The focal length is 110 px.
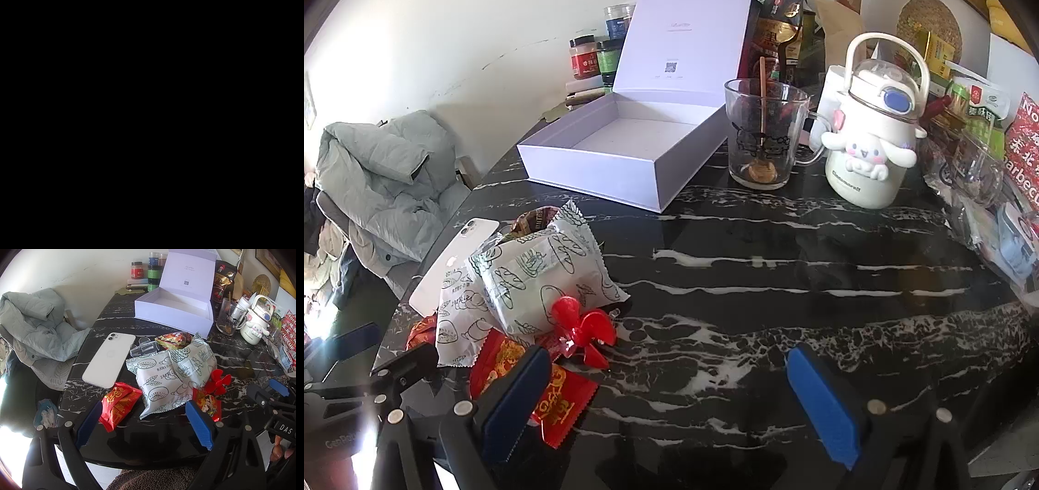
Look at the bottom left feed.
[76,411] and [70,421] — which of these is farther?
[76,411]

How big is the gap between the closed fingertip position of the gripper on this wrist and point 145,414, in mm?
35

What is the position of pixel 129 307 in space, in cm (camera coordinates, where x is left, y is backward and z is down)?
(5.3, -38.0, -22.3)

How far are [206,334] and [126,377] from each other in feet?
0.77

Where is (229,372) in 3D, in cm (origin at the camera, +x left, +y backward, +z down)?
(-19.9, -21.0, 1.2)

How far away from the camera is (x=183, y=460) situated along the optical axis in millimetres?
120

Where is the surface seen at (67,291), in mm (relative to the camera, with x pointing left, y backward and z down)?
(540, -527, -538)

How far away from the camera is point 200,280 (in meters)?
0.33

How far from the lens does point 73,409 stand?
164 mm

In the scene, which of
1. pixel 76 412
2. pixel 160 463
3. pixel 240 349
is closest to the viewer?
pixel 160 463

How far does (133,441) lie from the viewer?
0.465 feet

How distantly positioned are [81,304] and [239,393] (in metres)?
0.95

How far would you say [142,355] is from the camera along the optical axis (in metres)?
0.23

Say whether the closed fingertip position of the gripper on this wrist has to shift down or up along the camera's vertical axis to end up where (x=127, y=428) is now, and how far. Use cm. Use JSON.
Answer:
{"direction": "down", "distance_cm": 5.6}

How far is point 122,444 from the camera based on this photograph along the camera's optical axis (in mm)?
138

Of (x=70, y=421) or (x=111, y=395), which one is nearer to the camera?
(x=70, y=421)

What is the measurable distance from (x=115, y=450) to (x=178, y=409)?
11.9 cm

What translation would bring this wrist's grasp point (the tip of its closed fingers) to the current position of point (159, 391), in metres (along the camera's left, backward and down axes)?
(-0.020, -0.016, -0.004)

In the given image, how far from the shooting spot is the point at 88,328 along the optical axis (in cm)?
69.2

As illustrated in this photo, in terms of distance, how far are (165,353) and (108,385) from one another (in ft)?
0.35

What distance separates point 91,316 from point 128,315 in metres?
0.56

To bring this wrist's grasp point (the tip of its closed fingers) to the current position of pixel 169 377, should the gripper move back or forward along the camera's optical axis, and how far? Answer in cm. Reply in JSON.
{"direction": "forward", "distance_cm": 2.2}

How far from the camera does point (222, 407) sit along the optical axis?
165mm

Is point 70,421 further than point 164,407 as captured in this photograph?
No

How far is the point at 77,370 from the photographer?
0.699 feet

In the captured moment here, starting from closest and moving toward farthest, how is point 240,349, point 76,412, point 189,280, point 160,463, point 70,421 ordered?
point 70,421, point 160,463, point 76,412, point 240,349, point 189,280

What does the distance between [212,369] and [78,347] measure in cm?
67.1
